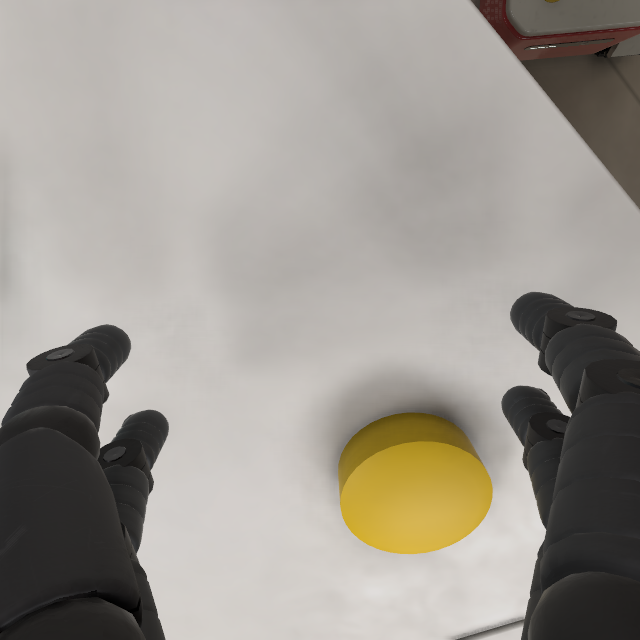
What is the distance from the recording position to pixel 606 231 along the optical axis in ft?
0.511

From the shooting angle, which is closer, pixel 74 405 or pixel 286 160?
pixel 74 405

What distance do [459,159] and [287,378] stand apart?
0.122 meters

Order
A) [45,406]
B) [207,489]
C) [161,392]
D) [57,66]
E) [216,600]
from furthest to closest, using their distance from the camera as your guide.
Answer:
[216,600], [207,489], [161,392], [57,66], [45,406]

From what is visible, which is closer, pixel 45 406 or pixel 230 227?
pixel 45 406

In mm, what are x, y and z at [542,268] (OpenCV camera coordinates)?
(98, -23, 162)

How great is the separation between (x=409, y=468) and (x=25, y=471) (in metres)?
0.150

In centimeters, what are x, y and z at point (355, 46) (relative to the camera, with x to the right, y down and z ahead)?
(1.3, -9.7, 13.1)

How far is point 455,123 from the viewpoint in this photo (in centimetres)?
14.0

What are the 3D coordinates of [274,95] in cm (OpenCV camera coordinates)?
(-1.7, -8.3, 13.6)

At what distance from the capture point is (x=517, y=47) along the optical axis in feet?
2.056

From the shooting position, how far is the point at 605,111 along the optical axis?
0.826 metres

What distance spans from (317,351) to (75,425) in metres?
0.113

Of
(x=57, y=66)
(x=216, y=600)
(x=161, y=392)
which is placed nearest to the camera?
(x=57, y=66)

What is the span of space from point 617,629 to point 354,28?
0.162 metres

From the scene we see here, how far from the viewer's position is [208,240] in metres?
0.156

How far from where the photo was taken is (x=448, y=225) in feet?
0.507

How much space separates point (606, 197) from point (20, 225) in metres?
0.243

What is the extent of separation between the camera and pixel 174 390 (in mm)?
184

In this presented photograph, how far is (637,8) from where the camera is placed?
56.4 centimetres

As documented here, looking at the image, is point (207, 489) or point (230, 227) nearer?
point (230, 227)

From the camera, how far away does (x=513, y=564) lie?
9.23 inches

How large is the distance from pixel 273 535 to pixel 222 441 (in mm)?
75
